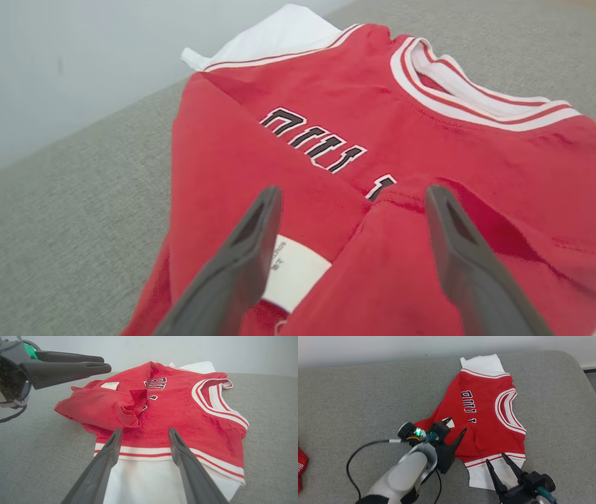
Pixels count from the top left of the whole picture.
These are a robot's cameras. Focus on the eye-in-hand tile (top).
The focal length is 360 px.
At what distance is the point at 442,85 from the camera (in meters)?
0.247

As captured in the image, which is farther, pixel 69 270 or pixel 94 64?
pixel 94 64

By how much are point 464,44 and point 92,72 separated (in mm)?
396

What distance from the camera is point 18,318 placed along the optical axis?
163 millimetres

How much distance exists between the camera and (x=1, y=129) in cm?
39.1

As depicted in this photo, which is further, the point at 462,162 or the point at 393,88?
the point at 393,88

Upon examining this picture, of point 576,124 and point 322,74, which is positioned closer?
point 576,124

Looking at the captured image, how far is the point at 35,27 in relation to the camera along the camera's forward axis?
0.375 m

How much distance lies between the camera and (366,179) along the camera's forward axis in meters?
0.192

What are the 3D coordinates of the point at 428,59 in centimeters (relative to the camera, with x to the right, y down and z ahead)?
(10.2, -8.5, 26.8)

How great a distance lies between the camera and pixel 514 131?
20.8 cm

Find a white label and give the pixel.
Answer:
(291, 262)

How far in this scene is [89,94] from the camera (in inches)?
17.01

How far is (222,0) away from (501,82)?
36.9cm

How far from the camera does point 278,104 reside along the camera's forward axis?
0.256 meters

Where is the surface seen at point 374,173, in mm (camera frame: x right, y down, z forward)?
(44, 3, 195)

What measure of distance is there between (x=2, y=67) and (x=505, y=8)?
0.529 metres

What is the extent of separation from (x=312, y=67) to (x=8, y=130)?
0.331 metres
